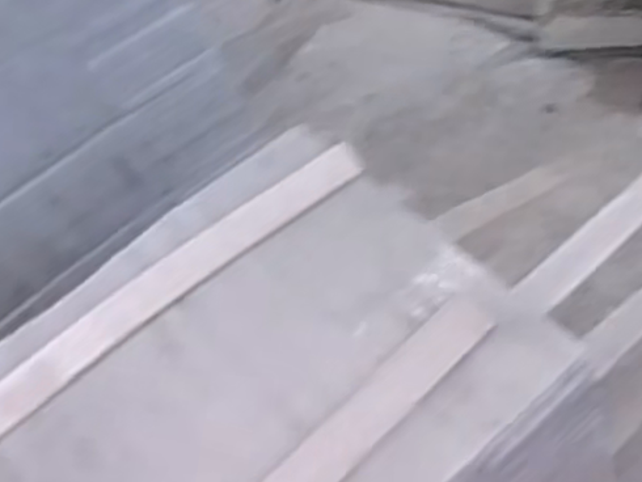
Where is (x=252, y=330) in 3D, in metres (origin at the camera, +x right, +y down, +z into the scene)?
(-0.045, 0.061, 0.629)

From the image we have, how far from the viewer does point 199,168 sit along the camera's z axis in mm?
899

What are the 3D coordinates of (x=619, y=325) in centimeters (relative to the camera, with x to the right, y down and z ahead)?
(28.6, 8.1, 84.7)

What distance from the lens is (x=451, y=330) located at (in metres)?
0.59

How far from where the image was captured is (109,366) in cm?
64.1

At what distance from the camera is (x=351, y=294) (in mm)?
628

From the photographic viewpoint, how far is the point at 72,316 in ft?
2.20

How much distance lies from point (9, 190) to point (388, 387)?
1.220 feet

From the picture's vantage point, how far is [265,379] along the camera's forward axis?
605 millimetres

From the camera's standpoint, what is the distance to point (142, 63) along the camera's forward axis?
777 mm

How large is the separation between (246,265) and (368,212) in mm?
97

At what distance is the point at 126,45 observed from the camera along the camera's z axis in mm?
754

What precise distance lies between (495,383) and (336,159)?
235 mm

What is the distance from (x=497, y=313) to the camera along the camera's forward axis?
23.73 inches

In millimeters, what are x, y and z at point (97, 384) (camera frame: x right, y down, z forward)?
(-149, 97, 635)

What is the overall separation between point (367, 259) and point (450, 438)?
14.8 centimetres
